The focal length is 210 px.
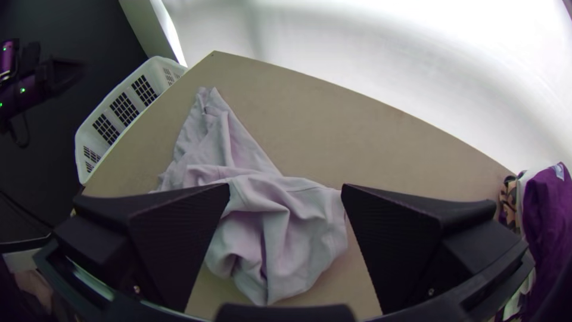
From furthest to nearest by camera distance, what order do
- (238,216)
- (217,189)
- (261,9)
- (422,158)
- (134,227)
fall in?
(261,9)
(422,158)
(238,216)
(217,189)
(134,227)

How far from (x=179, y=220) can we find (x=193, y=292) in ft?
0.971

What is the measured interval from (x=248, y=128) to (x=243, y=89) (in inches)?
5.06

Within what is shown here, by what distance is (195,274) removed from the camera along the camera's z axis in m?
0.069

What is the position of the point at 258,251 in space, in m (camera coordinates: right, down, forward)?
(-0.030, 0.124, 0.196)

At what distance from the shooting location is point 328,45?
47.8 centimetres

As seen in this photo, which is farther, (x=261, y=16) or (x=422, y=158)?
(x=261, y=16)

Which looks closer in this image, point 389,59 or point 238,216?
point 238,216

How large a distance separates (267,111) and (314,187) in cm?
23.4

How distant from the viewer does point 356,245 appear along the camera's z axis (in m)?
0.254

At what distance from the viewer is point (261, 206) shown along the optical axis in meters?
0.209

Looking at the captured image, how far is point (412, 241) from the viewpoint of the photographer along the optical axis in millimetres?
50

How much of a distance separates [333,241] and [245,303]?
165 millimetres

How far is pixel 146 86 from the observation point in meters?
0.795

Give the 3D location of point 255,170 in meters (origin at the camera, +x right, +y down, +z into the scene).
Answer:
(-0.051, 0.057, 0.338)

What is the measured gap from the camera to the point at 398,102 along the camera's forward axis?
1.537 ft

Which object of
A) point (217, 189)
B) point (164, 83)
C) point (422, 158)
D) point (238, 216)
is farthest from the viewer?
point (164, 83)

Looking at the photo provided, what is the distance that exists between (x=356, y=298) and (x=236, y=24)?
0.747 metres

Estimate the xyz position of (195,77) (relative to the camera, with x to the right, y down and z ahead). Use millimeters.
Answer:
(-273, -177, 556)

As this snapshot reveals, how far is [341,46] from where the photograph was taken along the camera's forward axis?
0.457 meters

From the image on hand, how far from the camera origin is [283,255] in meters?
0.212

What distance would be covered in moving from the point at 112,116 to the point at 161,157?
2.029 ft

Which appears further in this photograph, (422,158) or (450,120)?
(450,120)
